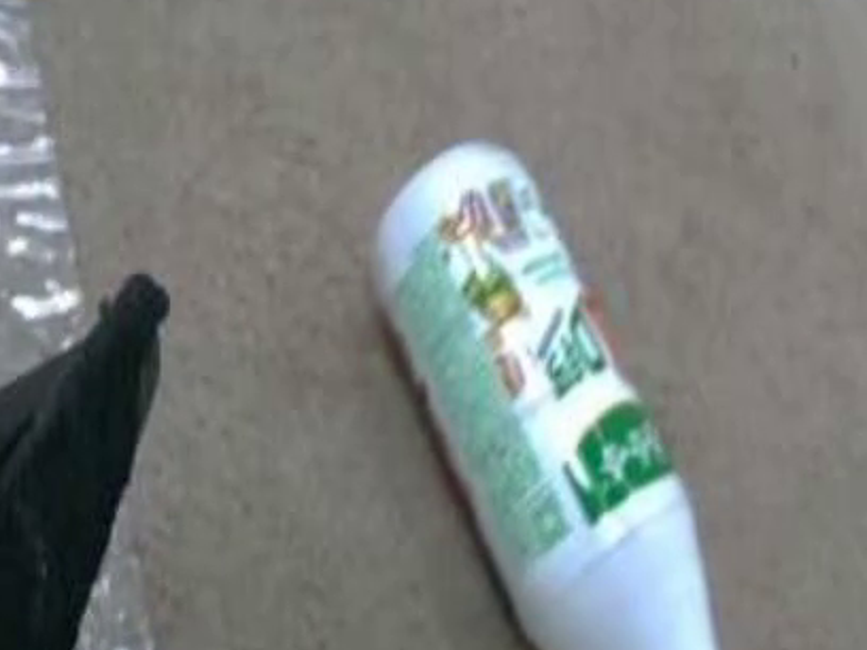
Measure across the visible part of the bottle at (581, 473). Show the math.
Real span ≈ 5.2 cm
Endpoints: (476, 519), (661, 439)
Span in pixels = √((661 − 476)² + (519 − 439)²) = 202 px
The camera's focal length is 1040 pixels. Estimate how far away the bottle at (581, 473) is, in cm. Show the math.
Depth = focal length × real span / span in pixels = 1040 × 5.2 / 202 = 26.8 cm
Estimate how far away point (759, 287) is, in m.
0.408
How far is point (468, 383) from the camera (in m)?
0.277
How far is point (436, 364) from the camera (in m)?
0.283
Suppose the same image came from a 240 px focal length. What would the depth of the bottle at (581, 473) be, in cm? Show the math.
Depth = focal length × real span / span in pixels = 240 × 5.2 / 202 = 6.2 cm
